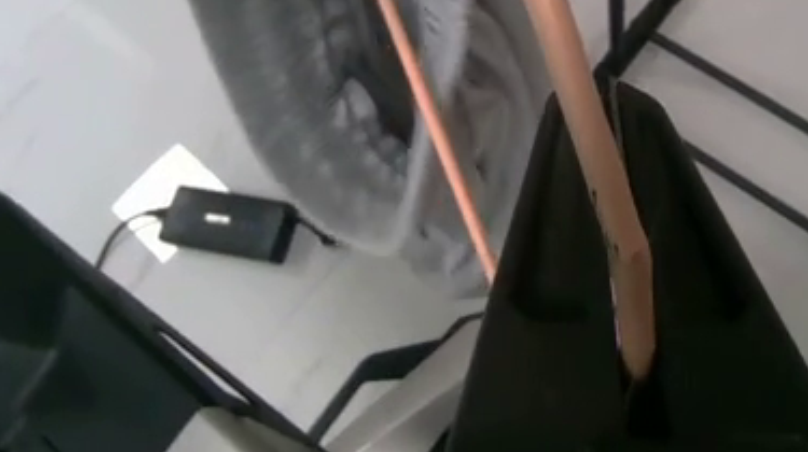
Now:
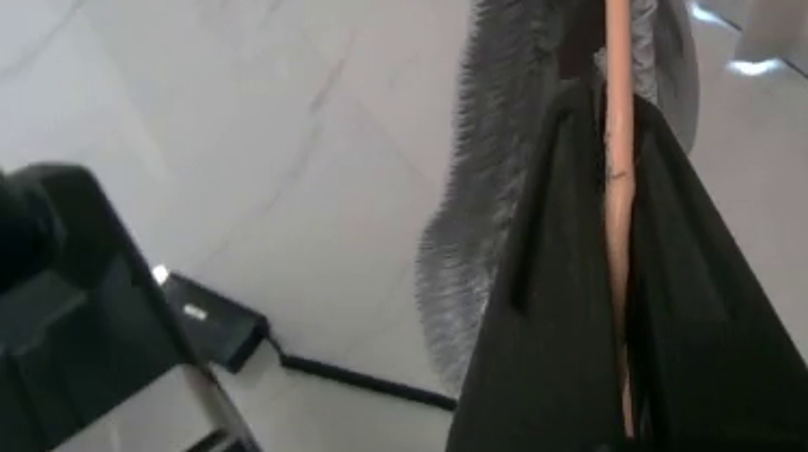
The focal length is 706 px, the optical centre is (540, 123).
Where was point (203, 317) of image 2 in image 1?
[228, 220]
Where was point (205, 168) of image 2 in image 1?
[168, 66]
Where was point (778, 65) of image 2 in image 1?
out of view
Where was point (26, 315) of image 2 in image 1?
out of view
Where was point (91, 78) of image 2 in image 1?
[4, 0]
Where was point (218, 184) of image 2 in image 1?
[188, 78]
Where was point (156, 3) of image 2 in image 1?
out of view
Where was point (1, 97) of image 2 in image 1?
out of view
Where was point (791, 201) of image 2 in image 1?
out of view
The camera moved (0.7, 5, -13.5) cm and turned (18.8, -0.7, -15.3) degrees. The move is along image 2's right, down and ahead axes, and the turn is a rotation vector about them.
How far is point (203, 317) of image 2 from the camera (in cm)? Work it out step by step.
In image 1: (228, 220)
Lens distortion: small
Without the rotation = (228, 220) rotated by (-18.8, 0.7, 15.3) degrees = (164, 375)
Disparity in y = 375 - 317 = 58 px
Pixels from centre = 375 - 123 = 252 px
Depth = (focal length * move down - pixels from centre * move ahead) / disparity = (706 * 5 - 252 * (-13.5)) / 58 = (3530 - (-3402)) / 58 = 6932 / 58 = 119.5 cm
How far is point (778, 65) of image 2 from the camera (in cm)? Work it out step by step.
In image 1: out of view, so can't triangulate
Estimated depth: about 175.2 cm
